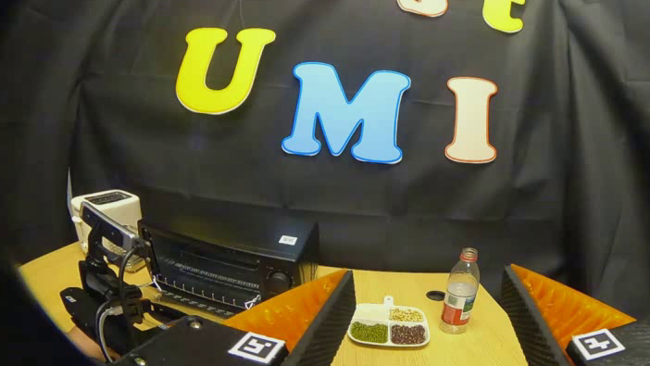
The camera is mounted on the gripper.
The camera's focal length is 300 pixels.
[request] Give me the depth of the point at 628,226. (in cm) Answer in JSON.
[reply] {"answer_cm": 47.6}
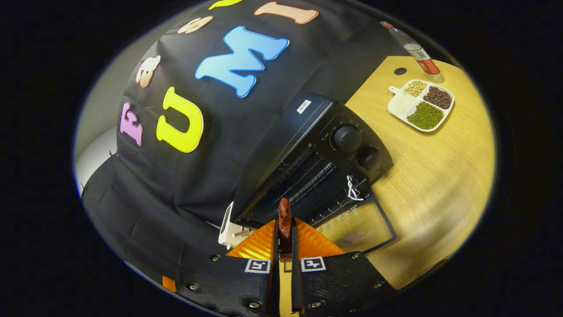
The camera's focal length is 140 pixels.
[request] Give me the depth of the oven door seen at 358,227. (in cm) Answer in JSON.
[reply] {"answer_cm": 19.7}
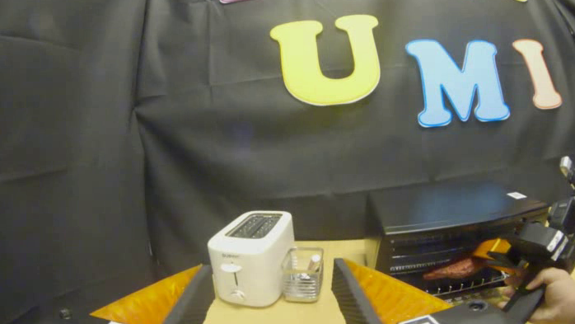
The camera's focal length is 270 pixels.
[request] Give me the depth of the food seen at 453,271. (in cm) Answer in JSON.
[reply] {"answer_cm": 38.8}
